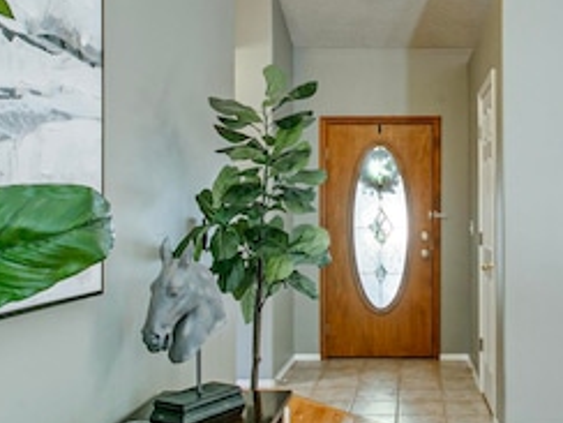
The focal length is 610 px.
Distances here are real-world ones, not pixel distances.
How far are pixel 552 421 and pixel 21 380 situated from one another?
97.0 inches

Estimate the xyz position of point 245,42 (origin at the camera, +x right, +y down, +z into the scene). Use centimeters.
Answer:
(-17, -105, 400)

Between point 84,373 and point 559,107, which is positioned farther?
point 559,107

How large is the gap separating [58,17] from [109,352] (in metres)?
0.86

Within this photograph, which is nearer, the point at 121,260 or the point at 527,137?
the point at 121,260

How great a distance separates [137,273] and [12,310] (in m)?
0.65

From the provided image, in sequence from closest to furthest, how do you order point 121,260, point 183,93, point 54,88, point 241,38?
point 54,88, point 121,260, point 183,93, point 241,38

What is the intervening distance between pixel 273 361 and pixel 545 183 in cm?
219

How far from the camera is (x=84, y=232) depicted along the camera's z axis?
581 millimetres

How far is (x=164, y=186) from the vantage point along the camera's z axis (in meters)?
2.22

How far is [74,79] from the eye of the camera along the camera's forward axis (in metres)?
1.61

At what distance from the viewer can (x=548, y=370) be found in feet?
9.37

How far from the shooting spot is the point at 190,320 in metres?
1.78

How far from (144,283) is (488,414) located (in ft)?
7.48

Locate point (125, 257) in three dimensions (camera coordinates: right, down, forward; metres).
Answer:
(-0.42, 0.14, 1.93)

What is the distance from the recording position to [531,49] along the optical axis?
288 centimetres

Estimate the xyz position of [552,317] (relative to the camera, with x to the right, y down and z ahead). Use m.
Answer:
(1.38, 0.54, 2.85)

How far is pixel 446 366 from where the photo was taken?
448 centimetres

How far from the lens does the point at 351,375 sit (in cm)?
438

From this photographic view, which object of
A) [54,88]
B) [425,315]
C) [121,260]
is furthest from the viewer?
[425,315]

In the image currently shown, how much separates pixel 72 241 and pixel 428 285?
14.5 feet

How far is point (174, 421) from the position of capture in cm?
179

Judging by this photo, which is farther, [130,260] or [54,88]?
[130,260]
